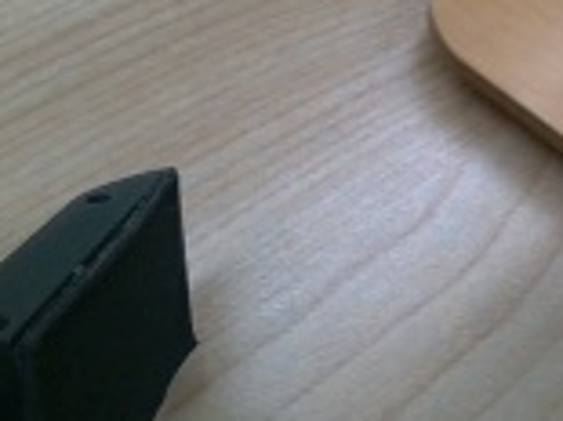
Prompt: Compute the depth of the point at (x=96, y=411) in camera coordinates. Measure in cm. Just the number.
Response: 7.1

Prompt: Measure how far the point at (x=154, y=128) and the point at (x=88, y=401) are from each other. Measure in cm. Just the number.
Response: 6.5

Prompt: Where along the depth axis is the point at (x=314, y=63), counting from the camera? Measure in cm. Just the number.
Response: 13.0

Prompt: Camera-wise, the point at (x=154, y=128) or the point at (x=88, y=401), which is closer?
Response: point at (x=88, y=401)

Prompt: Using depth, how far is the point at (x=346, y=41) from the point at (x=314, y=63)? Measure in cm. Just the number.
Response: 0.7

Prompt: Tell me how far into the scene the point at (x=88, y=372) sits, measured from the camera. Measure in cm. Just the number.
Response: 7.0

